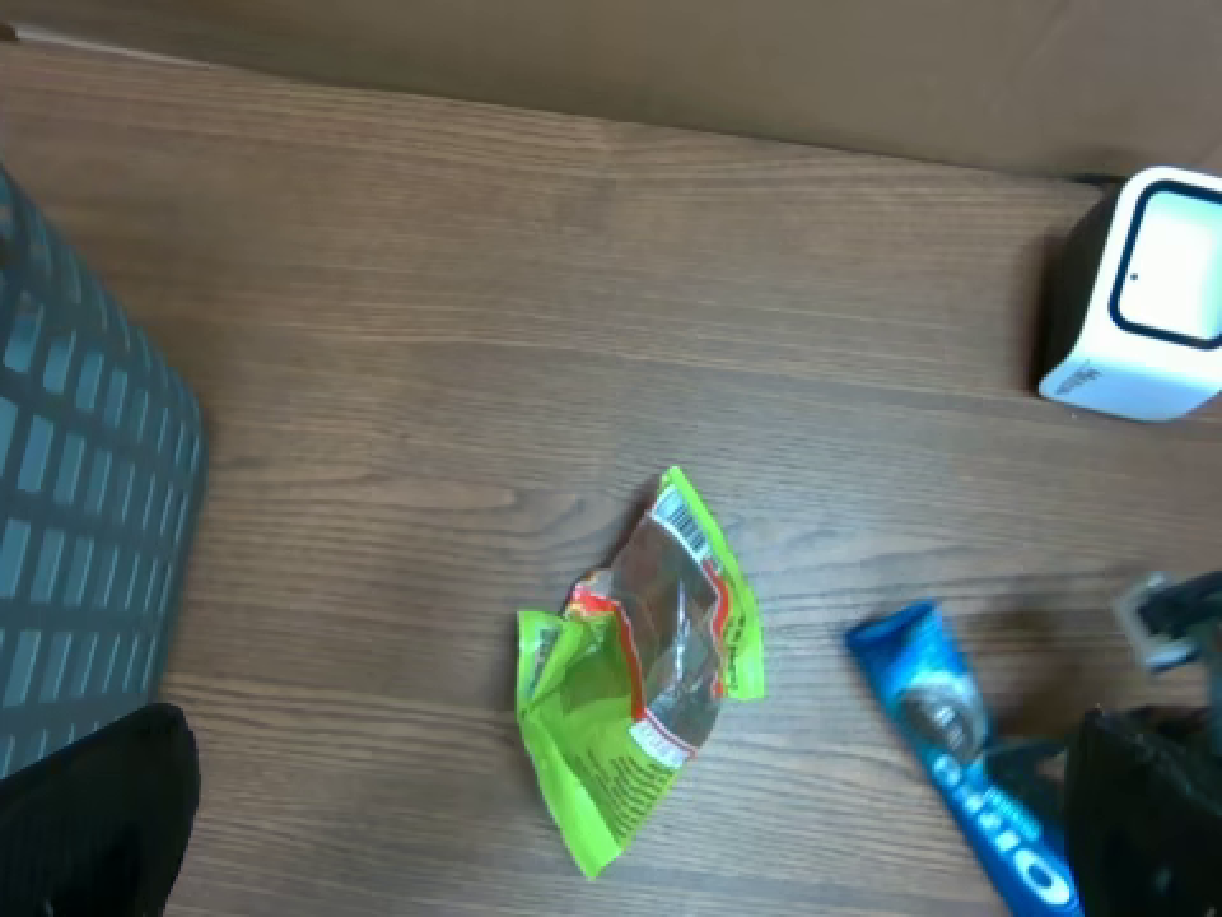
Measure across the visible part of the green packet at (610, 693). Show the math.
Actual size ≈ 14.7 cm
Endpoints: (535, 767), (740, 568)
Size in pixels = √((740 - 535)² + (767 - 568)²) = 286 px
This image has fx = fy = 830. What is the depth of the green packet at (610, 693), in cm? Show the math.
Depth = focal length × actual size / size in pixels = 830 × 14.7 / 286 = 42.7 cm
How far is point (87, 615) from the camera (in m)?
0.35
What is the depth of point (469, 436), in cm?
48.9
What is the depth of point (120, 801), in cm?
7.1
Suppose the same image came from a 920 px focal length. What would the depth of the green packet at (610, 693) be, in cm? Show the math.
Depth = focal length × actual size / size in pixels = 920 × 14.7 / 286 = 47.3 cm
